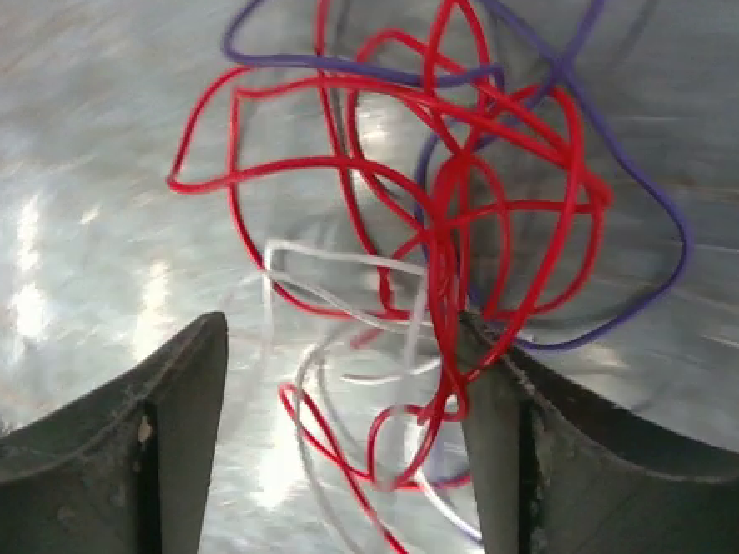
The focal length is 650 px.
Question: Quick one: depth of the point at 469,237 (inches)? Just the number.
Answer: 5.9

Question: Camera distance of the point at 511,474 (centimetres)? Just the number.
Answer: 10.2

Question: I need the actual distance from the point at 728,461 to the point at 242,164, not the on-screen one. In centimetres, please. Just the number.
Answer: 13.2

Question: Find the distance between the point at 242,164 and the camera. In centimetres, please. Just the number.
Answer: 16.9

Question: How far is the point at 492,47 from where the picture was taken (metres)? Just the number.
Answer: 0.132

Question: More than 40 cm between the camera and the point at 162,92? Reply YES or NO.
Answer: NO

